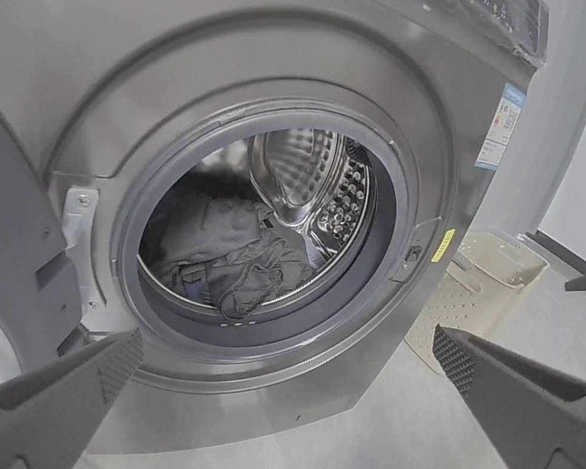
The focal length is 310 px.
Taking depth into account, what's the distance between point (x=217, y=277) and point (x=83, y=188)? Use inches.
I'd say 10.4 inches.
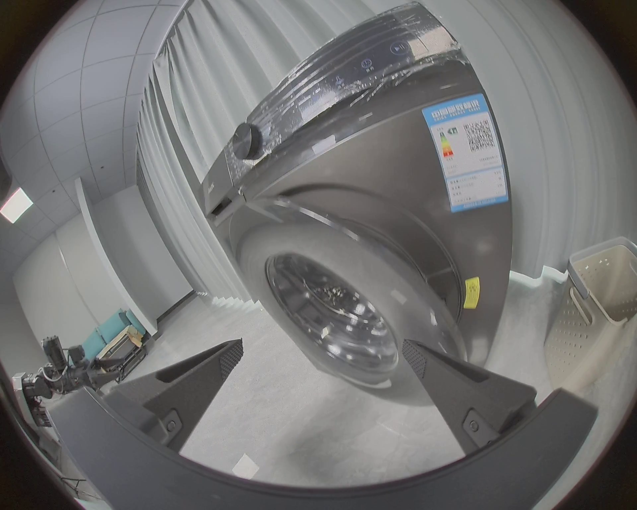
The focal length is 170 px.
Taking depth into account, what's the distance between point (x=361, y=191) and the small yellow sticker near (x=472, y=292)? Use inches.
I'd say 8.2 inches.
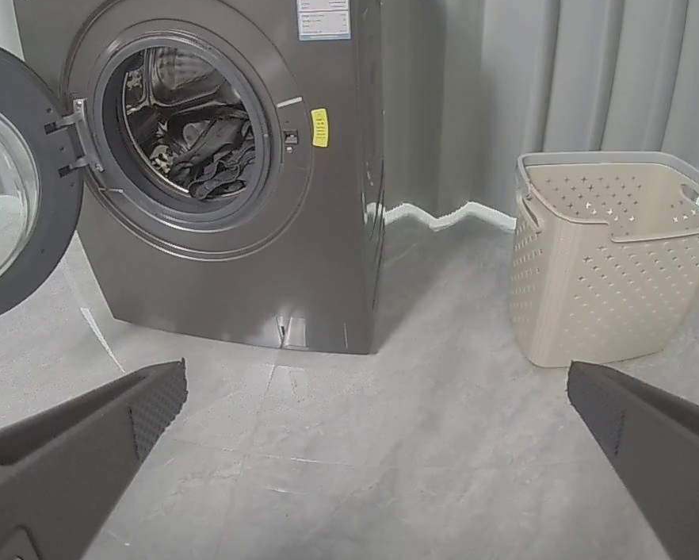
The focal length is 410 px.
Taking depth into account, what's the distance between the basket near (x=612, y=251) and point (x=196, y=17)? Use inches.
I'd say 28.1 inches.
